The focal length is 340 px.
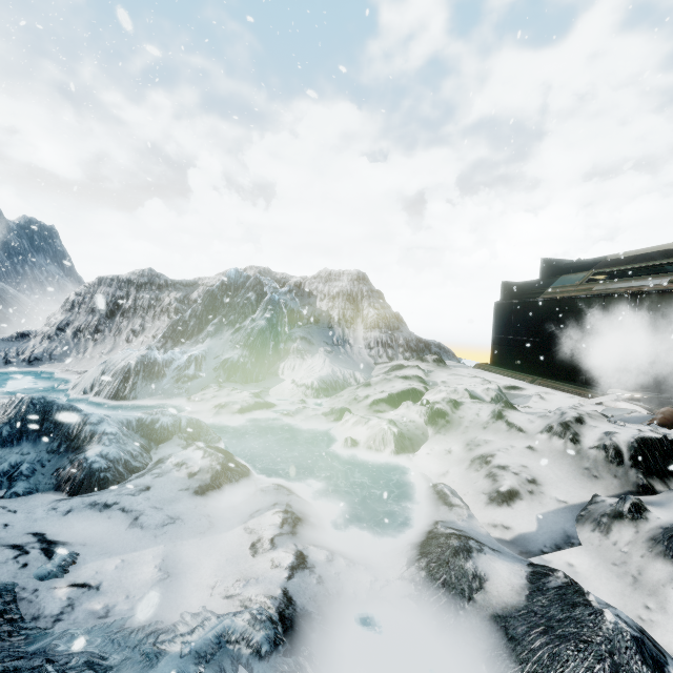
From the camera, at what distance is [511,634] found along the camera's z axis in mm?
2934

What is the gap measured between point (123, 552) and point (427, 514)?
393 cm

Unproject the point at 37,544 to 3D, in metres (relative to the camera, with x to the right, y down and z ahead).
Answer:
(-3.30, 2.29, 3.72)

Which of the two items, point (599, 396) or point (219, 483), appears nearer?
point (219, 483)

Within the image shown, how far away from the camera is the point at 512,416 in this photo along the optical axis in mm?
6750

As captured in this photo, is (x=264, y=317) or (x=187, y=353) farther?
(x=264, y=317)

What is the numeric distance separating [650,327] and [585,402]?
2.36 meters

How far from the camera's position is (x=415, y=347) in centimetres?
1662

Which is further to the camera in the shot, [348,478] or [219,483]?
[348,478]

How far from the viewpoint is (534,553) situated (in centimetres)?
404

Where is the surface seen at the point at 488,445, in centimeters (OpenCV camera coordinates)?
(284, 204, 630)

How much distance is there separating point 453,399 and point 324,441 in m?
3.26

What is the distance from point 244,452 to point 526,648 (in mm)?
5948

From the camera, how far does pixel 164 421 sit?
6.70 metres

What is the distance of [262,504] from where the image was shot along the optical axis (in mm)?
4914

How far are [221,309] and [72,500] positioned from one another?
1264cm

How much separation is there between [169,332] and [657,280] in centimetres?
1706

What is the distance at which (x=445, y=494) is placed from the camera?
17.3 feet

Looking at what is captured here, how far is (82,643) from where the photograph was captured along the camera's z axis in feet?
8.80

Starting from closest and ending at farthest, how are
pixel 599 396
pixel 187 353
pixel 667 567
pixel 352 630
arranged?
pixel 352 630 < pixel 667 567 < pixel 599 396 < pixel 187 353

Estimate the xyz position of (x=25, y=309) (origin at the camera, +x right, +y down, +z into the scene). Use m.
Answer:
(-34.54, -2.98, 37.41)

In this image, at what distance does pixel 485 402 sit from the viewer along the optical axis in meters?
8.41

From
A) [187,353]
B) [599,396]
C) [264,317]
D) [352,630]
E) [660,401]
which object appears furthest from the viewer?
[264,317]
